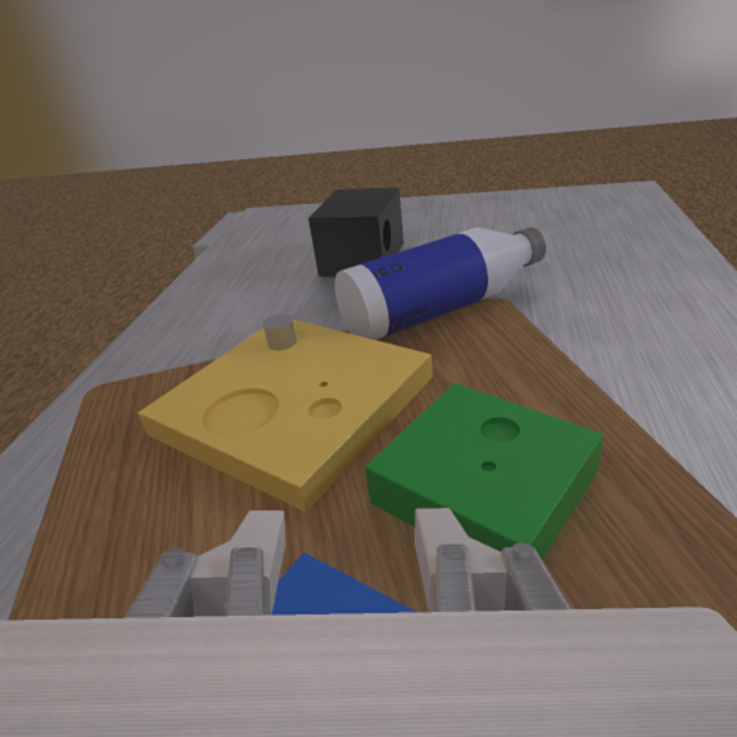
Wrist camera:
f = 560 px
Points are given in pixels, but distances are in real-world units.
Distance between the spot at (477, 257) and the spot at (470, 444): 18.6cm
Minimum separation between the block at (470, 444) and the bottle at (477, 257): 9.1cm
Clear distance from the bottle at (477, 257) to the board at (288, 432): 0.5cm
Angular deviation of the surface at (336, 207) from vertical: 90 degrees
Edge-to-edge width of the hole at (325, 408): 2.0cm
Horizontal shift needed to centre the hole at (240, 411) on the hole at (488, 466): 15.3cm
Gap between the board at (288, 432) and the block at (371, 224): 11.0cm
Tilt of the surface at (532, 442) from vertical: 90 degrees
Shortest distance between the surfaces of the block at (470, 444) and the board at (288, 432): 2.6cm
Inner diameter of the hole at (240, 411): 4.6cm
